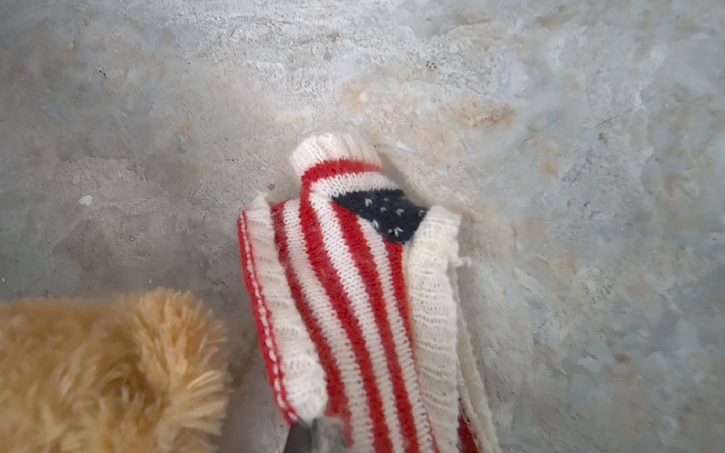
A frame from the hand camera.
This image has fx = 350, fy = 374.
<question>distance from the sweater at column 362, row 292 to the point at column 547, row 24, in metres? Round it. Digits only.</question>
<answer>0.17</answer>
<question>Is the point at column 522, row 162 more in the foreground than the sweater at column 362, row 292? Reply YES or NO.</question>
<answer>NO</answer>
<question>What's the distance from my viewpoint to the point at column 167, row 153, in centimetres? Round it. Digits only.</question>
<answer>20</answer>
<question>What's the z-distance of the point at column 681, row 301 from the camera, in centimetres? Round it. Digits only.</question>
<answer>17</answer>
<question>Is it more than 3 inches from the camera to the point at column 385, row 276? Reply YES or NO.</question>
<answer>YES</answer>
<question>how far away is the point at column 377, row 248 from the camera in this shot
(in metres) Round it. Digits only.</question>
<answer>0.16</answer>
